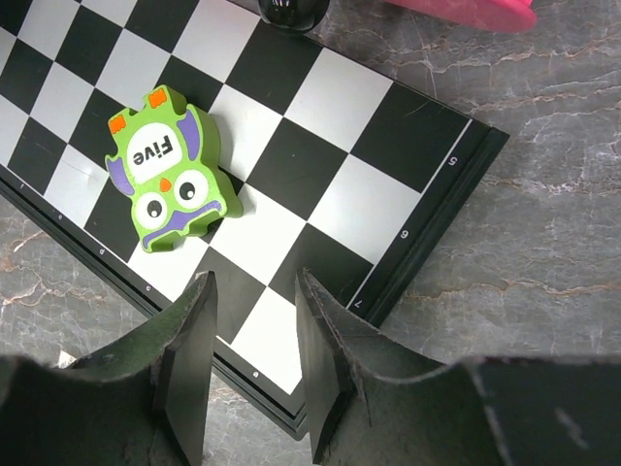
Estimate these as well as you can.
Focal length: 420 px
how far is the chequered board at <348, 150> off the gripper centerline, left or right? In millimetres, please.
The sideways correction needed to align the end effector with the chequered board at <348, 150> is 41 mm right.
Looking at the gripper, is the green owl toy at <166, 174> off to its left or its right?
With respect to the fingers, the green owl toy at <166, 174> is located on the left.
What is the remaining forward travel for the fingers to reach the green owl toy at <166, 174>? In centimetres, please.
Along where the gripper points, the separation between its tips and the green owl toy at <166, 174> is 6 cm.
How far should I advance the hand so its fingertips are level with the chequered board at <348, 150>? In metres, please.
The forward offset of the chequered board at <348, 150> from the gripper's fingertips along the approach axis is 0.06 m.
